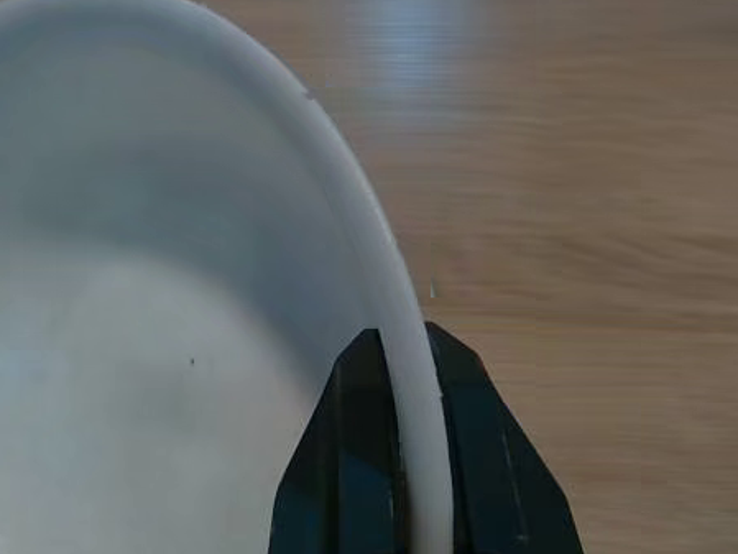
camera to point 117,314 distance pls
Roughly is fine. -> 13 centimetres
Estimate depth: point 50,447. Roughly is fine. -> 13 centimetres
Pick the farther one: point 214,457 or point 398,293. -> point 214,457
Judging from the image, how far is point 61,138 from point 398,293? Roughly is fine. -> 8 centimetres
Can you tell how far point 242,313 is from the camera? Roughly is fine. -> 12 centimetres
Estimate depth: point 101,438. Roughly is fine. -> 13 centimetres
